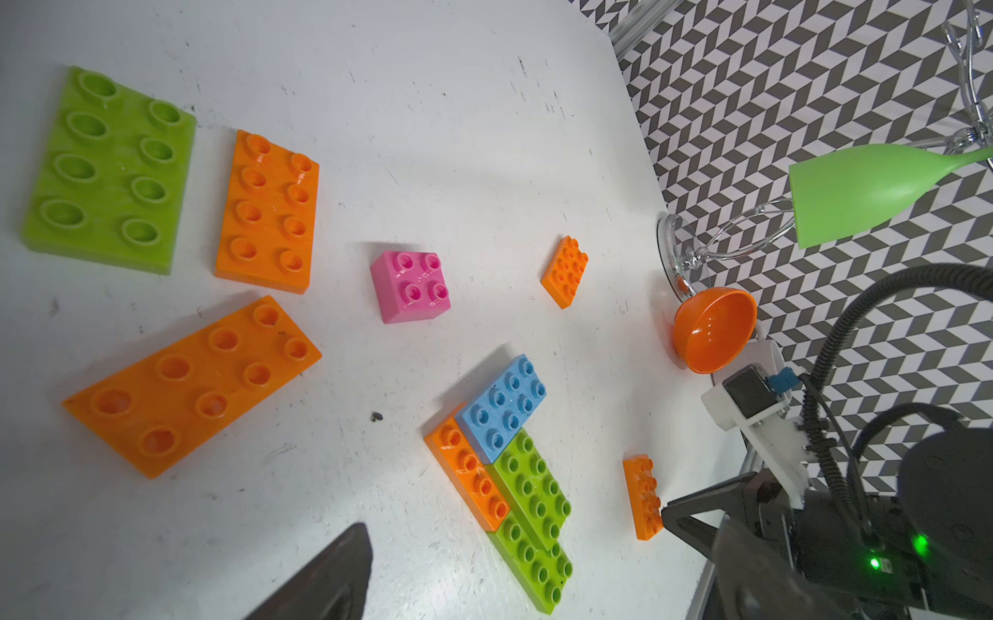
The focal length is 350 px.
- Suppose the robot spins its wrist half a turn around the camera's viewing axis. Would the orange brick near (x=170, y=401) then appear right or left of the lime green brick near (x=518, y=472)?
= right
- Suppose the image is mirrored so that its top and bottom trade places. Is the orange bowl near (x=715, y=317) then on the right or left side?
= right
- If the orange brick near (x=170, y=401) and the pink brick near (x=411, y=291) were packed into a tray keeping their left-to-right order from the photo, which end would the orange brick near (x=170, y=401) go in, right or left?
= left
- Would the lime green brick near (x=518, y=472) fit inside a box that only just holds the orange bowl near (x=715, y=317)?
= yes
